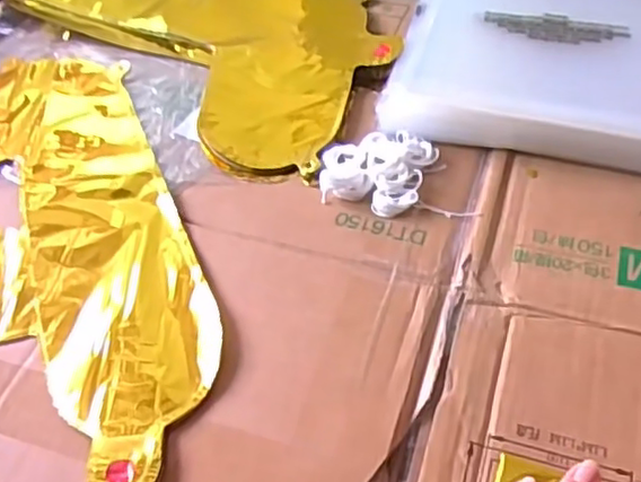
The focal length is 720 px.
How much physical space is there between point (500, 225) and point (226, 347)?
7.94 inches

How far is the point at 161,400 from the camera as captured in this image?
16.76 inches

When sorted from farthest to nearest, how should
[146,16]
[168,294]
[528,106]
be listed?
1. [146,16]
2. [528,106]
3. [168,294]

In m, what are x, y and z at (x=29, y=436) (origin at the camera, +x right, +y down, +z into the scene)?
(-0.167, 0.112, 0.421)

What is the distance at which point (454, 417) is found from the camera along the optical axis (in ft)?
1.334

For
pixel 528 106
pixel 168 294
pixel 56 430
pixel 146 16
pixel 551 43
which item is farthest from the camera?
pixel 146 16

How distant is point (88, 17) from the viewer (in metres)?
0.718

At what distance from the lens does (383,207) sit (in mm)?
506

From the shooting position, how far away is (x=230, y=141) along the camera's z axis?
0.561 meters

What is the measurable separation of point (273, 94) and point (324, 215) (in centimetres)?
14.4

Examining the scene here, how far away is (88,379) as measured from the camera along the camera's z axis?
0.434m

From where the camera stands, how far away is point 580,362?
1.366ft

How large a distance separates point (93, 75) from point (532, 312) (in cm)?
43.3

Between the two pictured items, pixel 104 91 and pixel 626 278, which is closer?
pixel 626 278

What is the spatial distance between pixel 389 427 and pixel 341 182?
0.182 meters

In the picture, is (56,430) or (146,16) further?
(146,16)

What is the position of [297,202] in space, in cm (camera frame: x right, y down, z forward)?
(-1.7, -2.8, 52.1)

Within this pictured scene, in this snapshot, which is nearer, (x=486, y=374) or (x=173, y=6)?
(x=486, y=374)

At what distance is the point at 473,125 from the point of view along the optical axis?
53.1 cm

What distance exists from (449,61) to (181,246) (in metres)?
0.260

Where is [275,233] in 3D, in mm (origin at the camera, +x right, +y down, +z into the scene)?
(-31, -6, 504)

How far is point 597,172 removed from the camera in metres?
0.518

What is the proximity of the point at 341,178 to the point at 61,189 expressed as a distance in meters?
0.212
